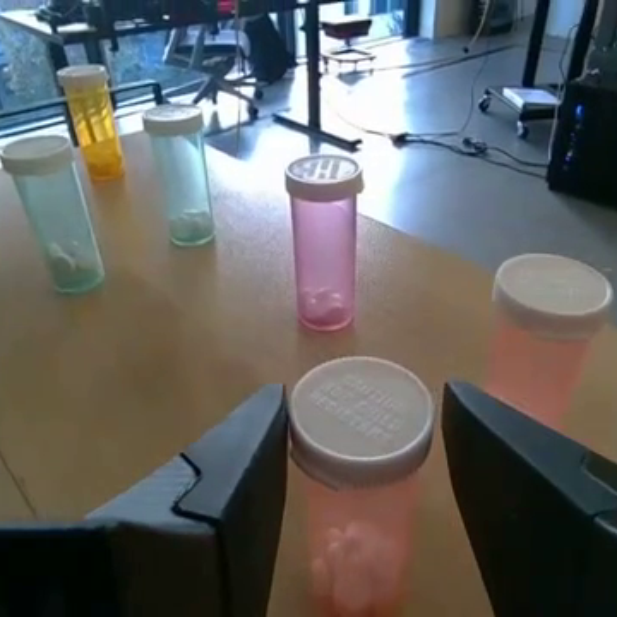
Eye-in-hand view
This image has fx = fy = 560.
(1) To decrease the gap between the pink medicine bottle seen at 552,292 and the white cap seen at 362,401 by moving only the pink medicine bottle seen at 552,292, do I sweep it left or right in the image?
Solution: left
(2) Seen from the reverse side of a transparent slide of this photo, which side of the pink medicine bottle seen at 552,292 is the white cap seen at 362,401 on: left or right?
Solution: right
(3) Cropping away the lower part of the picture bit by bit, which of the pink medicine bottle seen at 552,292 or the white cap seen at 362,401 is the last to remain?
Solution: the pink medicine bottle
